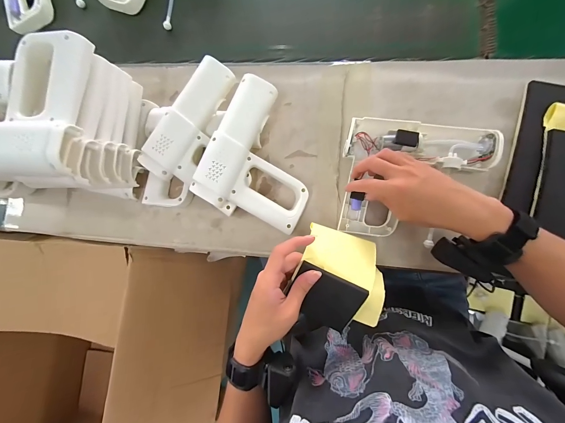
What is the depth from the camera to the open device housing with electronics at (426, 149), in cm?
38.3
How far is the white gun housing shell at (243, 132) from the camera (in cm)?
40.3
